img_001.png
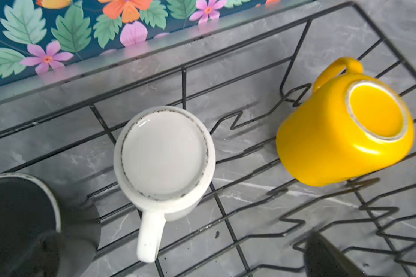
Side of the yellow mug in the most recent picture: right.
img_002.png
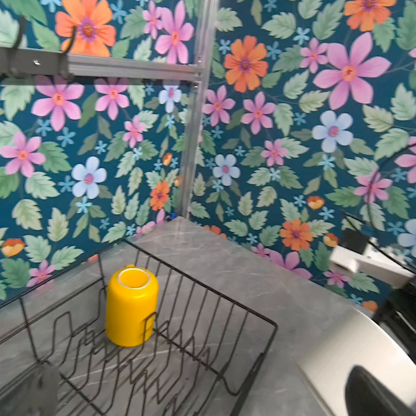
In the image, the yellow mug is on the left.
